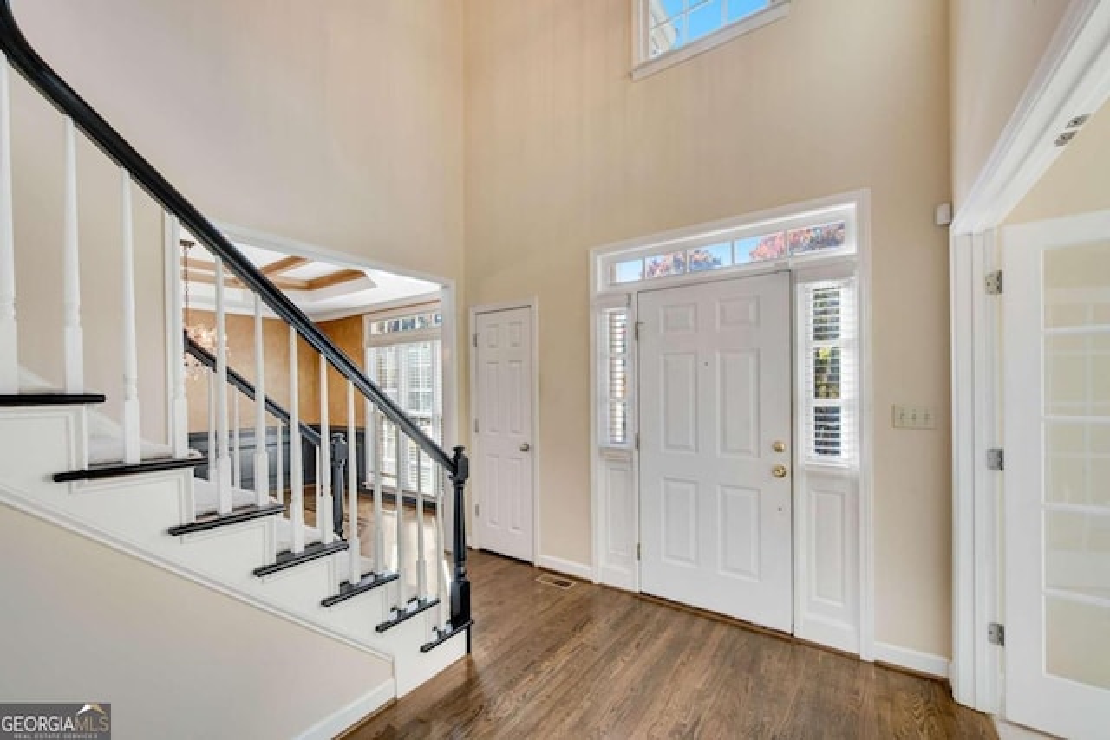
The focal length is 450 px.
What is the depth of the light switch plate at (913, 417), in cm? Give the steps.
Endpoints: (891, 416), (934, 418)
Actual span: about 21.0 cm
Span in the image = sqrt((934 - 891)^2 + (418 - 416)^2) = 43 px
Depth = focal length * actual span / span in the image = 450 * 21.0 / 43 = 219.8 cm
